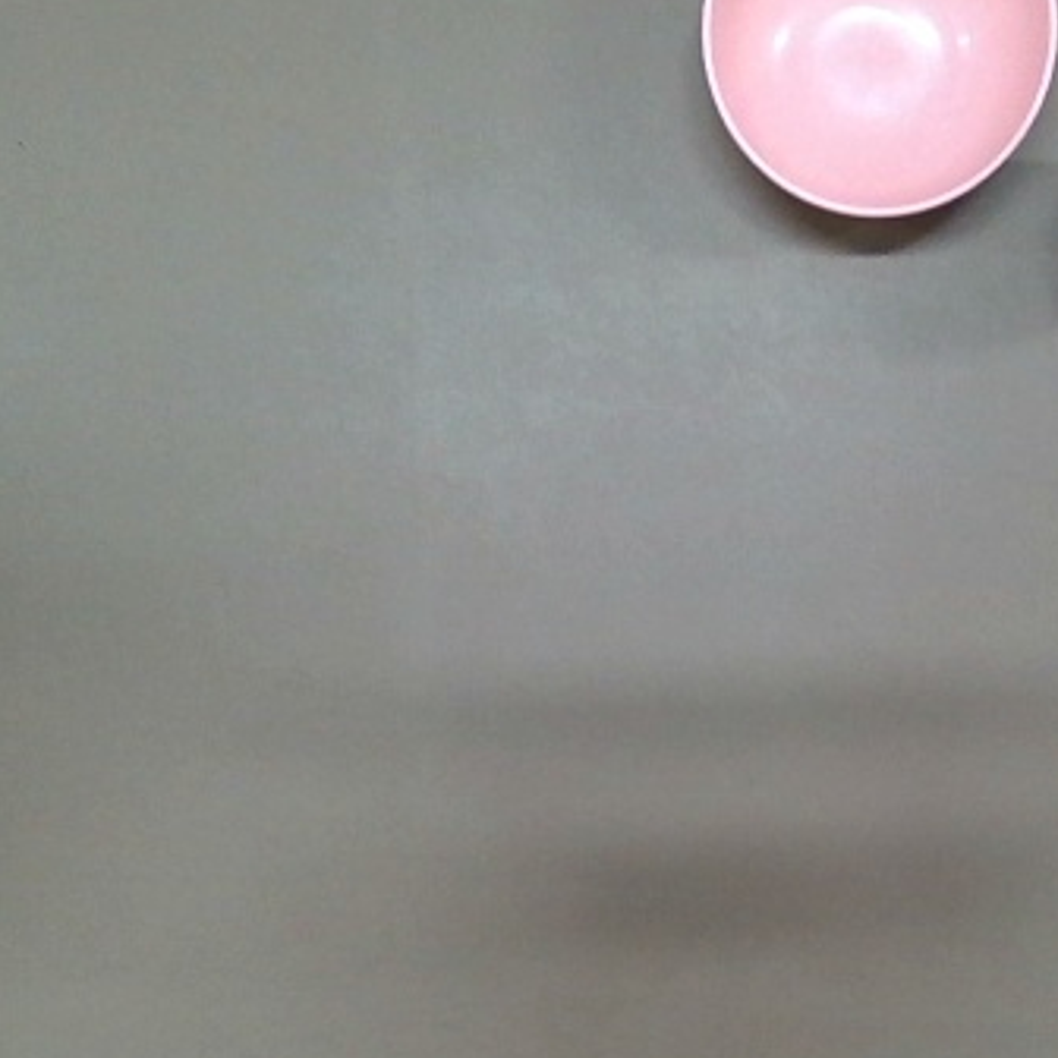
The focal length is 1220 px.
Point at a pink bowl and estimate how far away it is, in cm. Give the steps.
Pixel: (876, 42)
Edges: (706, 66), (1053, 66)
Span in pixels = 1053 - 706 = 347 px
Real span ≈ 13.4 cm
Distance = focal length × real span / span in pixels = 1220 × 13.4 / 347 = 47.1 cm
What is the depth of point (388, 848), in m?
0.564
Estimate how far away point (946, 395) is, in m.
0.532
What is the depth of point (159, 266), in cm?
52.5
